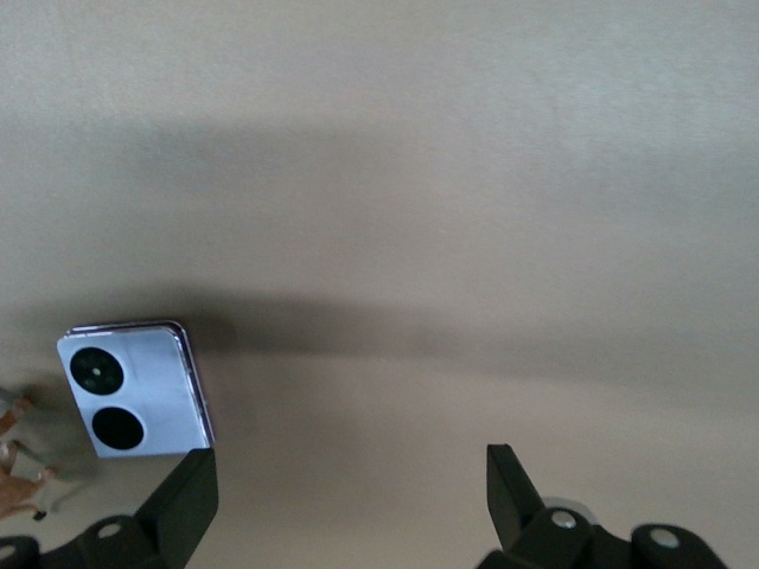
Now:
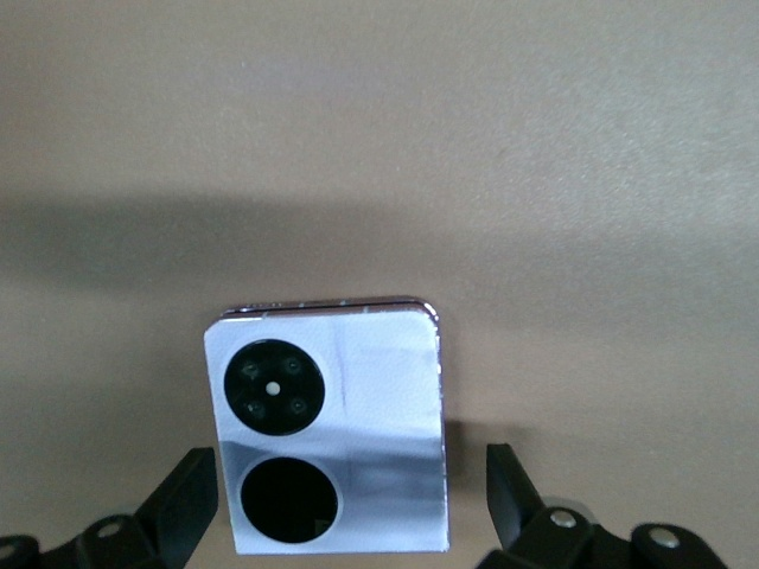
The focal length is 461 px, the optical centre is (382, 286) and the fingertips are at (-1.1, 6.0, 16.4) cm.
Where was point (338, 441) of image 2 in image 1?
[137, 397]
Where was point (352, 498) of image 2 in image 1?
[151, 425]
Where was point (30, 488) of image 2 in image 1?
out of view
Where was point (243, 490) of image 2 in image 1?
[93, 424]
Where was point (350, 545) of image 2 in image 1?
[156, 449]
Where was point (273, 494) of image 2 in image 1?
[109, 426]
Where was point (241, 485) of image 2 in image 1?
[91, 422]
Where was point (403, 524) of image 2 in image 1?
[181, 437]
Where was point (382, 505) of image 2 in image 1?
[167, 428]
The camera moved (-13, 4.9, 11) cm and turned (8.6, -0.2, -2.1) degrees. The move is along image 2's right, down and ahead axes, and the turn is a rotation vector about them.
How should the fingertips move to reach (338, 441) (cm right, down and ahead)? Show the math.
In image 1: (137, 397)
Lens distortion: small
Without the rotation = (137, 397) rotated by (-8.6, 0.2, 2.1) degrees = (122, 464)
Disparity in x = 122 - 338 = -216 px
Pixels from centre = 122 - 382 = -260 px
Depth = (focal length * move right - pixels from centre * move ahead) / disparity = (461 * (-13) - (-260) * 11) / (-216) = (-5993 - (-2860)) / (-216) = -3133 / (-216) = 14.5 cm
Right of the camera = (x - centre x) * depth / focal length = (338 - 382) * 14.5 / 461 = -1.4 cm
Down from the camera = (y - centre y) * depth / focal length = (441 - 286) * 14.5 / 461 = 4.9 cm
Offset = (right, down, depth) - fingertips = (-1.4, 4.9, 14.5) - (-1.1, 6.0, 16.4) = (-0.3, -1.1, -1.9) cm
If I closed now, would that point be between the fingertips? maybe
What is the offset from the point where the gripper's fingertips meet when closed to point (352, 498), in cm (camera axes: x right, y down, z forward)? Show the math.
In image 1: (151, 425)
Lens distortion: small
Without the rotation = (151, 425) rotated by (-8.6, 0.2, 2.1) degrees = (133, 495)
Disparity in x = 133 - 352 = -219 px
Pixels from centre = 133 - 382 = -249 px
Depth = (focal length * move right - pixels from centre * move ahead) / disparity = (461 * (-13) - (-249) * 11) / (-219) = (-5993 - (-2739)) / (-219) = -3254 / (-219) = 14.9 cm
Right of the camera = (x - centre x) * depth / focal length = (352 - 382) * 14.9 / 461 = -1.0 cm
Down from the camera = (y - centre y) * depth / focal length = (498 - 286) * 14.9 / 461 = 6.9 cm
Offset = (right, down, depth) - fingertips = (-1.0, 6.9, 14.9) - (-1.1, 6.0, 16.4) = (0.1, 0.9, -1.5) cm
If I closed now, would that point be between the fingertips? yes
